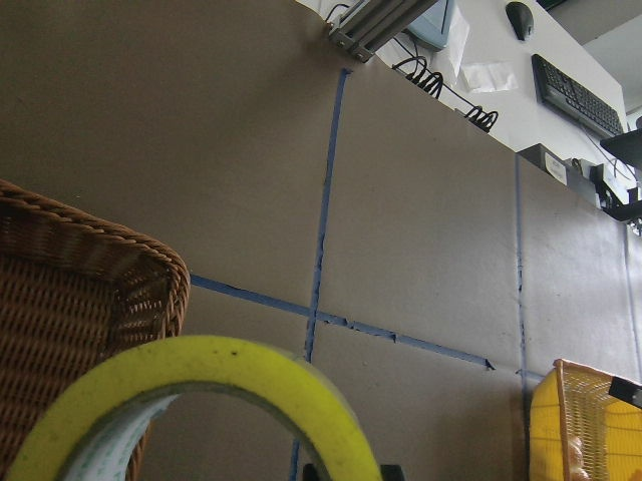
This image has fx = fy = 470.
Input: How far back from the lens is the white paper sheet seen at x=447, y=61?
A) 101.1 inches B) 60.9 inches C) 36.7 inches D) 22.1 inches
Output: C
